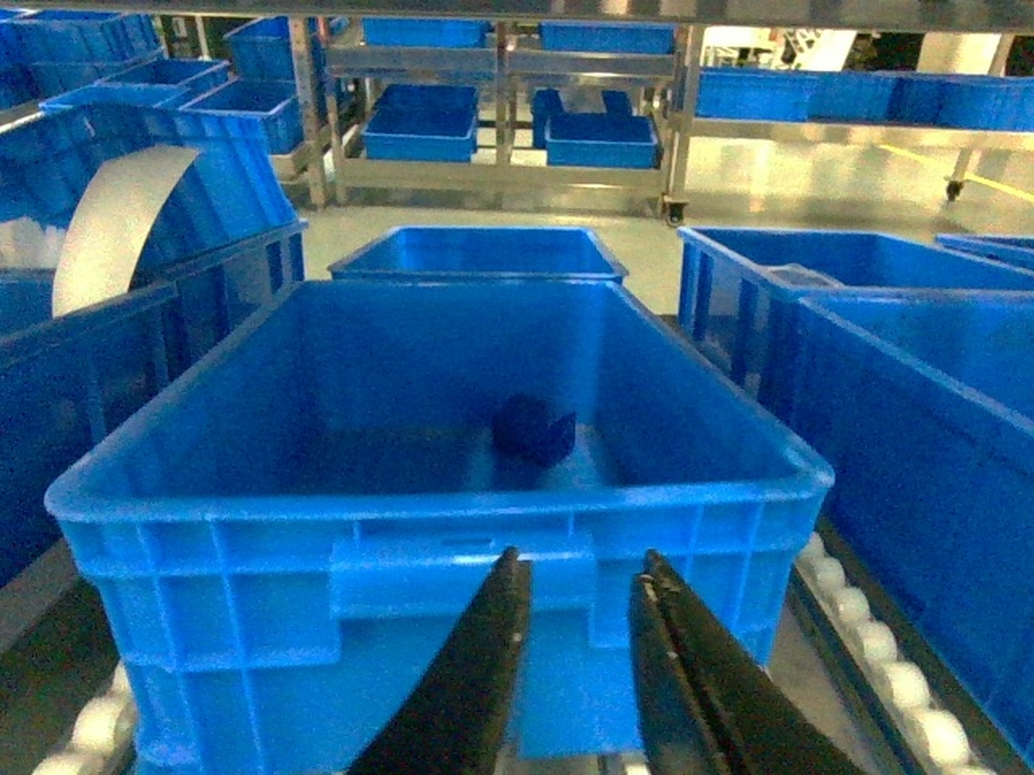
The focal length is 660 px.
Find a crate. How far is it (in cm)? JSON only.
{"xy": [285, 532], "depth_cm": 24.5}
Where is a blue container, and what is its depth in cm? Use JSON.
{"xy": [913, 388], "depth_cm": 43.0}
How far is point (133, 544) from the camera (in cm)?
24.3
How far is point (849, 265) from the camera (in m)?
1.046
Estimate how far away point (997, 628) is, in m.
0.357
